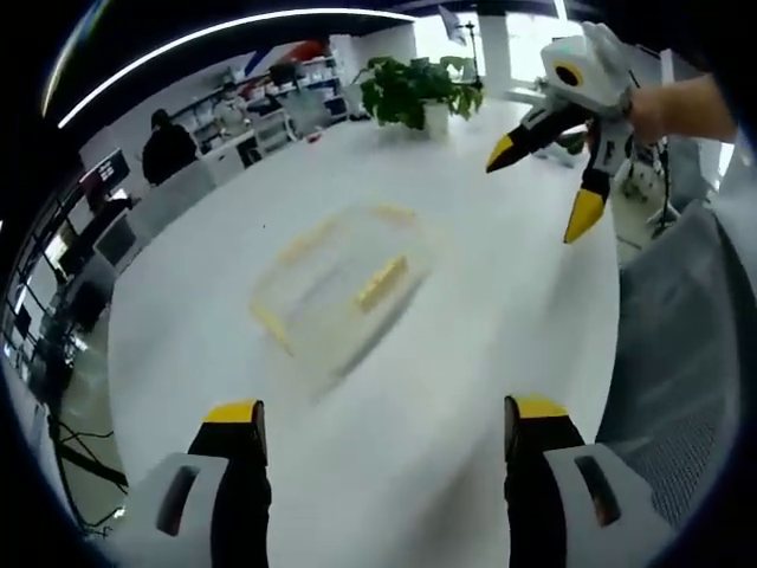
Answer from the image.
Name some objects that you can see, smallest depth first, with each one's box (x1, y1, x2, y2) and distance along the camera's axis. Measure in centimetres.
- yellow block: [513, 395, 568, 419], 8.3 cm
- yellow block: [564, 188, 604, 244], 14.4 cm
- yellow block: [355, 256, 408, 314], 20.9 cm
- yellow block: [486, 135, 513, 169], 21.9 cm
- clear plastic container: [251, 205, 433, 385], 29.4 cm
- green potted plant: [355, 57, 483, 136], 54.2 cm
- gray office chair: [343, 84, 365, 116], 106.0 cm
- gray office chair: [279, 89, 331, 136], 189.5 cm

